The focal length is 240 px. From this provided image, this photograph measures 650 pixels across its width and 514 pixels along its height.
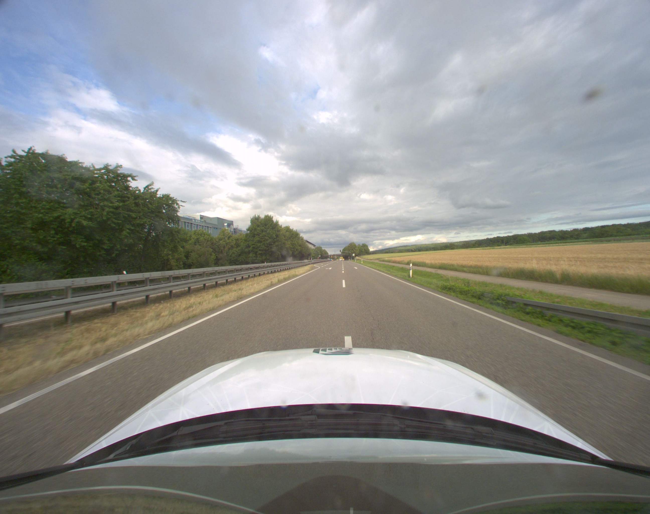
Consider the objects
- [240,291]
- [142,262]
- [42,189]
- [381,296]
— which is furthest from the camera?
[142,262]

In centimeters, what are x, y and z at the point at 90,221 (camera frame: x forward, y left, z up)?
(1788, 1756, 249)

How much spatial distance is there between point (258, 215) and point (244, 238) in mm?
13528

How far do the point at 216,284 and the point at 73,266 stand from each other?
12.6 metres

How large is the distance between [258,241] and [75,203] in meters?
41.3

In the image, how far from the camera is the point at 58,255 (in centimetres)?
1741

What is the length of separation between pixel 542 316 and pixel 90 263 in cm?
2884

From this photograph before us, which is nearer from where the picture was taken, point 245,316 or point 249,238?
point 245,316

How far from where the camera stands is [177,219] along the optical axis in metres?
26.0

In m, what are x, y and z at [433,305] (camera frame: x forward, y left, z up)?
(7.48, -3.21, -1.51)

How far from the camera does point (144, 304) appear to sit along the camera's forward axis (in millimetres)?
9310

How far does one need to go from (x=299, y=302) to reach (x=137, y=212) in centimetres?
2036

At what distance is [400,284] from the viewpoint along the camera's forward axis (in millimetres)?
13150

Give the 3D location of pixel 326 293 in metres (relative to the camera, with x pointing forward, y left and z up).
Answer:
(10.22, 0.11, -1.59)

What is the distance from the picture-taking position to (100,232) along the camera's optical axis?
61.4ft

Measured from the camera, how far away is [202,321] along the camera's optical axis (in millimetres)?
5907

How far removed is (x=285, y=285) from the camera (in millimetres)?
13434

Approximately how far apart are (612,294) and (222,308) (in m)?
17.1

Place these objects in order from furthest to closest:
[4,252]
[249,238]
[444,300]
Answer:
[249,238] > [4,252] > [444,300]

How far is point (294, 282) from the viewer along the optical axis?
15154 millimetres

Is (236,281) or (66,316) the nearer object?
(66,316)

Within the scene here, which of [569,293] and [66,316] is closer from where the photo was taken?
[66,316]

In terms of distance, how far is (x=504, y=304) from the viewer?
23.0 ft
